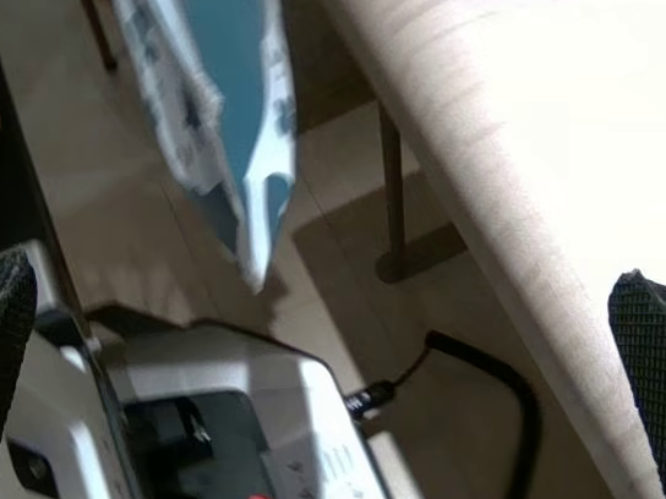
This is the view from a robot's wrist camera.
Measured from the camera, the spot at (365, 162) is 126.5 cm away.
Ranking the spot at (74, 152) and the spot at (269, 374) by depth, the farther comes out as the spot at (74, 152).
A straight line from the spot at (365, 162) to the spot at (549, 461) would be 52.7 cm long.
